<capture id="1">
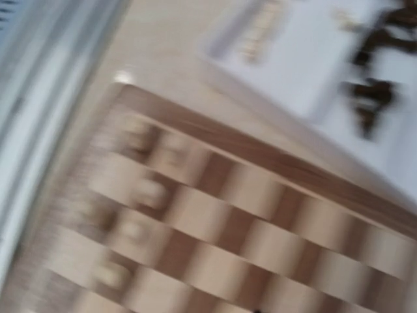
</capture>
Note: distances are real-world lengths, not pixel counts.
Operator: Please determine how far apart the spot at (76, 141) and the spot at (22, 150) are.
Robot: 0.045 metres
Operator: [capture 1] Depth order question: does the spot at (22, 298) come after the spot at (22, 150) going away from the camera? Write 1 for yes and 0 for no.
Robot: 0
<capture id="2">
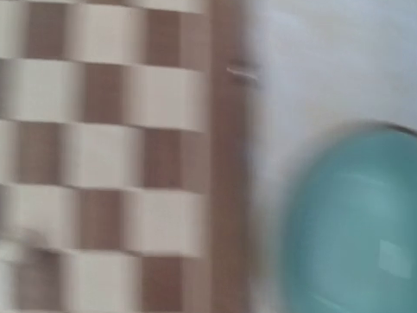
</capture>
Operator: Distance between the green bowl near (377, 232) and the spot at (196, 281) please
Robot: 0.102 metres
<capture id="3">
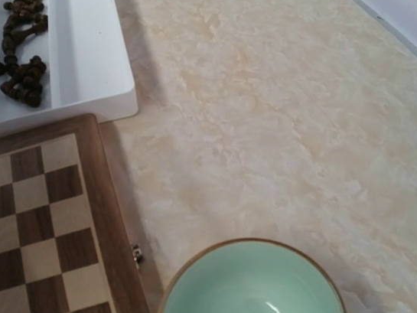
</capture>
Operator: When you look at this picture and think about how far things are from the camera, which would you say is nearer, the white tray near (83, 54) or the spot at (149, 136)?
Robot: The spot at (149, 136)
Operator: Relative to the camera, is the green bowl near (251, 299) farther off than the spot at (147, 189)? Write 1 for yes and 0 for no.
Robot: 0
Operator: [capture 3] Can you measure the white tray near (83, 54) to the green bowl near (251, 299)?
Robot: 0.327 metres
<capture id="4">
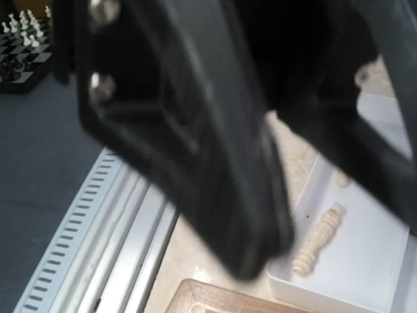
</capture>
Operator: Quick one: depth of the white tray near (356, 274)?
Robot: 0.344 metres
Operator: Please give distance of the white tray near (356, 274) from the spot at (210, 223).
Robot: 0.321 metres
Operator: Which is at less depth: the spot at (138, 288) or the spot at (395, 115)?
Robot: The spot at (138, 288)
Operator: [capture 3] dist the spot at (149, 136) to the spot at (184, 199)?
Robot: 0.076 metres
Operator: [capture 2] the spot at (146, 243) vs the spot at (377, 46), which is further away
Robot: The spot at (377, 46)
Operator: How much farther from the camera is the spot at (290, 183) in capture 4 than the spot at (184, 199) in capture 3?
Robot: 0.097 metres
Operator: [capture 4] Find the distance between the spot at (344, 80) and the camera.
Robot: 0.115 metres
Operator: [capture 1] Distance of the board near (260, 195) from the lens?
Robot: 0.232 metres
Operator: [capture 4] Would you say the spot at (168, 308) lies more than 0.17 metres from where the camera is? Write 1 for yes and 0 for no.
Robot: 1
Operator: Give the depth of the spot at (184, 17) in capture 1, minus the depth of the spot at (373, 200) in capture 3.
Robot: -0.045 metres
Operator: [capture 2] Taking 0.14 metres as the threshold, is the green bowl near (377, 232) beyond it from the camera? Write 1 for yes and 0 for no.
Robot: 1
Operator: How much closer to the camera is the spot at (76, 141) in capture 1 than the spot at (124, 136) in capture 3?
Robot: 0.120 metres
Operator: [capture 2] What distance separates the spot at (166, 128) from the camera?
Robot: 0.216 metres
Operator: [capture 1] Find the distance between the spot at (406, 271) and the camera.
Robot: 0.228 metres
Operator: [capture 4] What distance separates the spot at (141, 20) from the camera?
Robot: 0.073 metres
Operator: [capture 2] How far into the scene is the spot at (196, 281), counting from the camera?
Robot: 0.213 metres
